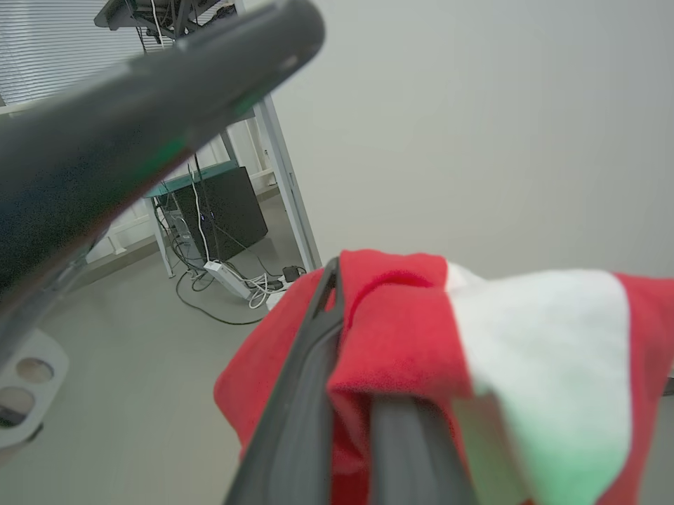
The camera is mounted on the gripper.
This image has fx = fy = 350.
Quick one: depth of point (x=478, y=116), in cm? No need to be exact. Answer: About 57cm
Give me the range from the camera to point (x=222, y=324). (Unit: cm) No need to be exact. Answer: About 134cm
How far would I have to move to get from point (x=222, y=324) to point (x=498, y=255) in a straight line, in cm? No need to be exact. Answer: About 105cm
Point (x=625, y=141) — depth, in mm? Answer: About 463mm
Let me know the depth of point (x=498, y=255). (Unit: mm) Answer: About 654mm
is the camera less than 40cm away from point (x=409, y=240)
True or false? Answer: False
